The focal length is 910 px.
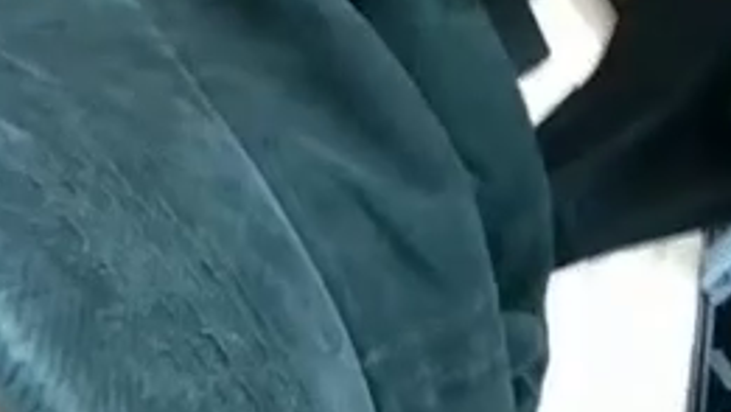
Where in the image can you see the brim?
(124, 323)

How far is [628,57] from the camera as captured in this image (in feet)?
0.540

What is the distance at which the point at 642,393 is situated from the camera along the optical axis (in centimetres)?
44.3

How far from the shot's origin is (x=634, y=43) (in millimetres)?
165

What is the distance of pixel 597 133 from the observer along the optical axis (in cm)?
16.3

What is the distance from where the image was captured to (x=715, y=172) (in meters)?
0.173

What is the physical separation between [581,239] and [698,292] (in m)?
0.401

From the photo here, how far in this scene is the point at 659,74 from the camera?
0.160m

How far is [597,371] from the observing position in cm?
41.4

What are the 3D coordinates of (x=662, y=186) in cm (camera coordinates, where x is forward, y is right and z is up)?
(17.2, 5.5, 0.3)

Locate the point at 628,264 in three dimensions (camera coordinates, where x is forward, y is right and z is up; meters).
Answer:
(0.473, 0.135, -0.031)

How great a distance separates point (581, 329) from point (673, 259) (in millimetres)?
136

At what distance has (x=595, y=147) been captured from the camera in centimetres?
16.3
